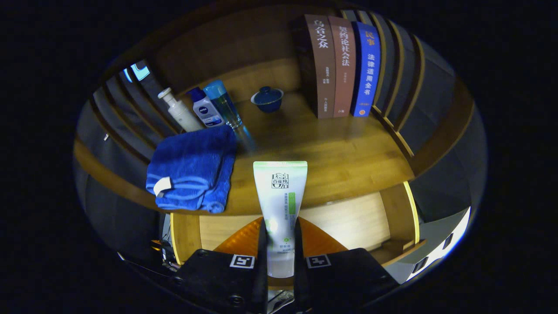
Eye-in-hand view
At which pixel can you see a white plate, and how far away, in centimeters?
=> Can't see any white plate
Give me the direct distance from the small blue lidded bowl located at (267, 98) to the spot at pixel (401, 172). Give it in centimeters. No need to be exact.
=> 32
